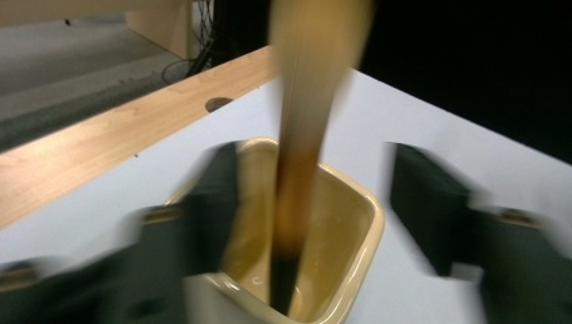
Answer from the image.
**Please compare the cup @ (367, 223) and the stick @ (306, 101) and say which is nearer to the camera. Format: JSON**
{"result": "stick"}

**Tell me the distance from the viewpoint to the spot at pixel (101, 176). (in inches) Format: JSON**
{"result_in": 10.1}

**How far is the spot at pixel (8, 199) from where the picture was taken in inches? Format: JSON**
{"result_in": 9.6}

